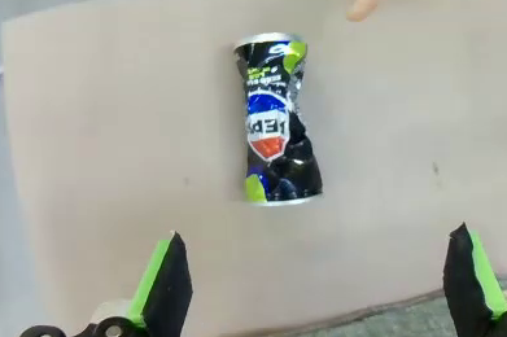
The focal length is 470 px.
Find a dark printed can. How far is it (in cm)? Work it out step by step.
Location: (282, 167)
Edges: (271, 34), (284, 202)
Size in pixels = √((284 − 271)² + (202 − 34)²) = 169 px
Physical size ≈ 10.7 cm
Distance = focal length × physical size / size in pixels = 470 × 10.7 / 169 = 29.8 cm
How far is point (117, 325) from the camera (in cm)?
9.8
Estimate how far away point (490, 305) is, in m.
0.099
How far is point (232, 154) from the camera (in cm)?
33.7
